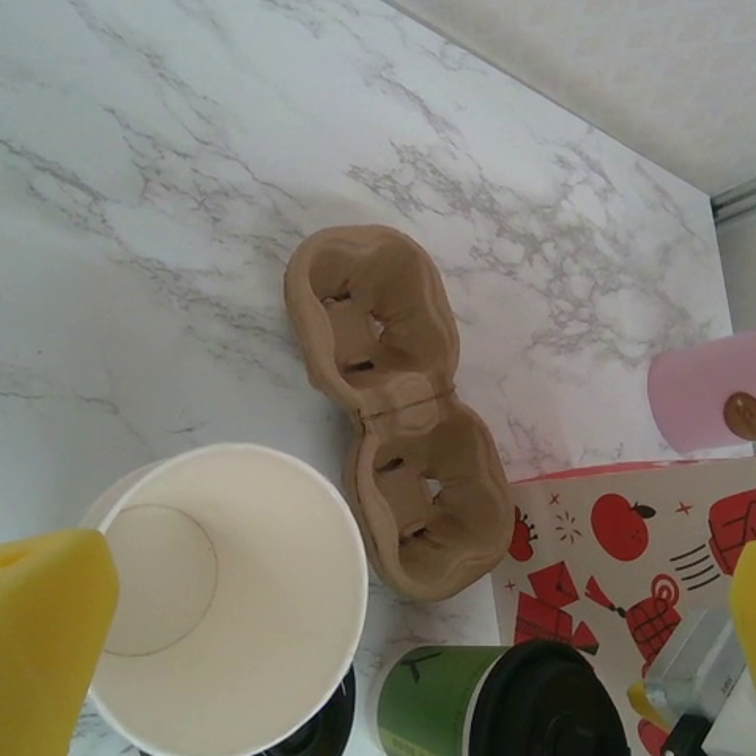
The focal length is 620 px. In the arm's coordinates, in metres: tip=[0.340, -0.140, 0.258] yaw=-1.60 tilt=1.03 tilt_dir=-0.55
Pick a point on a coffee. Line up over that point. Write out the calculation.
Coffee: pixel (424, 701)
Where the gripper would land: (83, 571)
Offset right in the image: about 0.158 m
Offset up in the image: about -0.060 m
Image right, in the arm's axes = (cos(yaw), sin(yaw)) = (cos(-1.60), sin(-1.60)) = (-0.029, -1.000)
Image up, in the arm's axes = (-sin(yaw), cos(yaw)) = (1.000, -0.029)
Move = offset right * image right + offset up * image up = 0.158 * (-0.029, -1.000) + (-0.060) * (1.000, -0.029) = (-0.065, -0.156) m
Target = tip + move = (0.340, -0.140) + (-0.065, -0.156) = (0.275, -0.296) m
Distance to move = sqrt((-0.065)^2 + (-0.156)^2) = 0.169 m
Lined up before moving (within 0.02 m)? 0.169 >= 0.02, so no
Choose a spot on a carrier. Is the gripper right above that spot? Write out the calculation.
Carrier: pixel (389, 410)
Where the gripper would land: (83, 571)
Offset right in the image: about 0.130 m
Offset up in the image: about 0.089 m
Image right, in the arm's axes = (cos(yaw), sin(yaw)) = (cos(-1.60), sin(-1.60)) = (-0.029, -1.000)
Image up, in the arm's axes = (-sin(yaw), cos(yaw)) = (1.000, -0.029)
Move = offset right * image right + offset up * image up = 0.130 * (-0.029, -1.000) + 0.089 * (1.000, -0.029) = (0.085, -0.133) m
Target = tip + move = (0.340, -0.140) + (0.085, -0.133) = (0.425, -0.273) m
Distance to move = sqrt(0.085^2 + (-0.133)^2) = 0.158 m
Lined up (within 0.02 m)? 0.158 >= 0.02, so no
